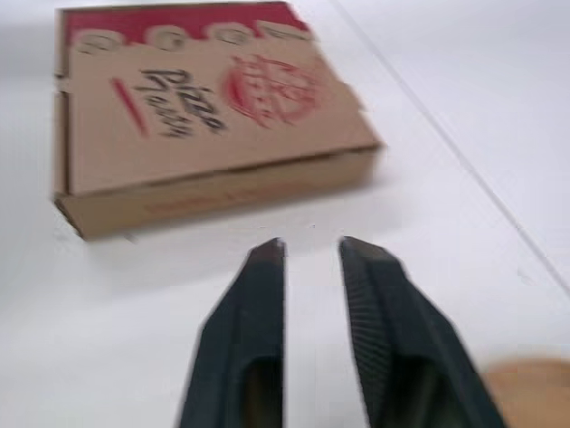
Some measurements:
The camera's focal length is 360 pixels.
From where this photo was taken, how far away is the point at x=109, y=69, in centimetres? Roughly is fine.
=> About 23 cm.
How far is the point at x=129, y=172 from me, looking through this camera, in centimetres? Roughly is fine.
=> 19 cm from the camera.
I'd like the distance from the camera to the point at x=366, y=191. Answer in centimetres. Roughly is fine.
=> Approximately 25 cm.
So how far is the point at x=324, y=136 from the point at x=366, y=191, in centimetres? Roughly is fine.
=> I get 5 cm.
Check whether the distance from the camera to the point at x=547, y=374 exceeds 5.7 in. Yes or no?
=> yes
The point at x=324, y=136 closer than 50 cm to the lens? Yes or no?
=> yes
